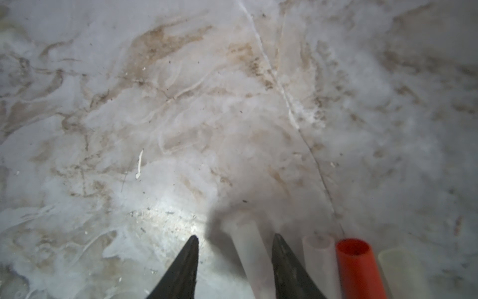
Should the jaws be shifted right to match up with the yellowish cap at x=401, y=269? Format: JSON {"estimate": true}
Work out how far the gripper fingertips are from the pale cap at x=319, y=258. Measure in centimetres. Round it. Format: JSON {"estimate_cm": 4}
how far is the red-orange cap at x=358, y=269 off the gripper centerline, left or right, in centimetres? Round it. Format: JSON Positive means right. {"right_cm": 6}
